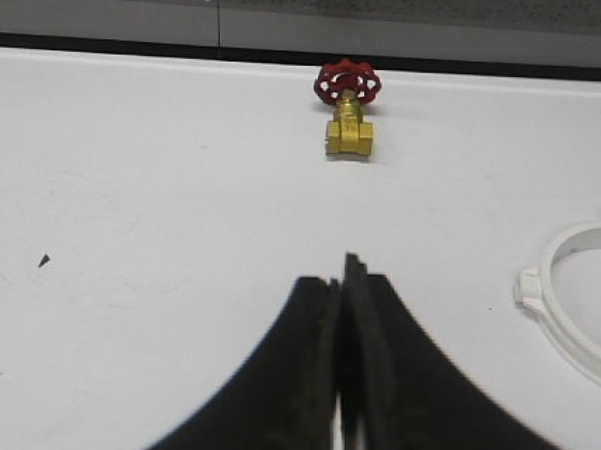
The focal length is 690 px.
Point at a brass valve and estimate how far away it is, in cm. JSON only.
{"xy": [348, 84], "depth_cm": 53.4}
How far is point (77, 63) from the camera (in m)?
0.571
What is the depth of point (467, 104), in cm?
57.6
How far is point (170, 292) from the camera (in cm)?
40.5
